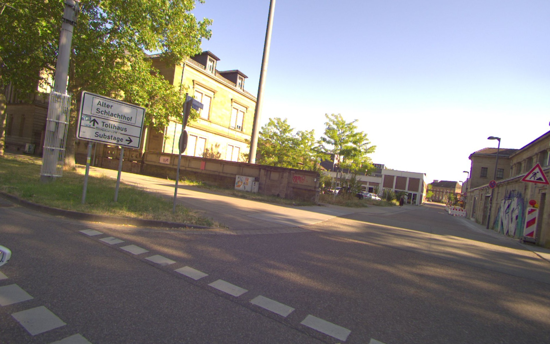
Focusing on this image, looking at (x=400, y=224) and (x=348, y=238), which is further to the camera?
(x=400, y=224)

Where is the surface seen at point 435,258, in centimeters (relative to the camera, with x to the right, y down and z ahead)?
(369, 176, 653)

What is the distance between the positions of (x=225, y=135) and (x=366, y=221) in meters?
21.0

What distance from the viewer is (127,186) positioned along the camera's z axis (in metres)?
12.3

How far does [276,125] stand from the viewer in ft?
79.7

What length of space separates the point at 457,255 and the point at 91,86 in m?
17.9

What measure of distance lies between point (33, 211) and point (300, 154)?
2241 cm

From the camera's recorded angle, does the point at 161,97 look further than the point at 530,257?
Yes

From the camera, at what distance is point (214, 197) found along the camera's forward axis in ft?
40.8

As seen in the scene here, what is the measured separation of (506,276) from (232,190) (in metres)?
11.0

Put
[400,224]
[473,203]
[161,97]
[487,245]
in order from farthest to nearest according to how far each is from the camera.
[473,203] → [161,97] → [400,224] → [487,245]

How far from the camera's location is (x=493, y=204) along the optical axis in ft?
70.4

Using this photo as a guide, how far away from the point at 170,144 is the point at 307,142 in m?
11.4

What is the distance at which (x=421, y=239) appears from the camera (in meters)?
8.45

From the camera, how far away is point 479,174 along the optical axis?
127 ft

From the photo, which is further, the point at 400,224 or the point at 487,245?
the point at 400,224

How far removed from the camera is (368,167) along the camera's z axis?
86.4 feet

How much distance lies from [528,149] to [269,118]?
2771cm

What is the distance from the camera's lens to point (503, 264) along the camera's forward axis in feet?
22.1

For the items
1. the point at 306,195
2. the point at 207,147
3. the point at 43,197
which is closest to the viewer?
the point at 43,197

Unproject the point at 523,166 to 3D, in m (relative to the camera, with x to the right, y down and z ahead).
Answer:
(27.64, -1.40, 31.64)

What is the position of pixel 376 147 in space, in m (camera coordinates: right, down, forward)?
(9.05, -2.82, 25.42)

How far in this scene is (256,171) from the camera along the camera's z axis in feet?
54.3
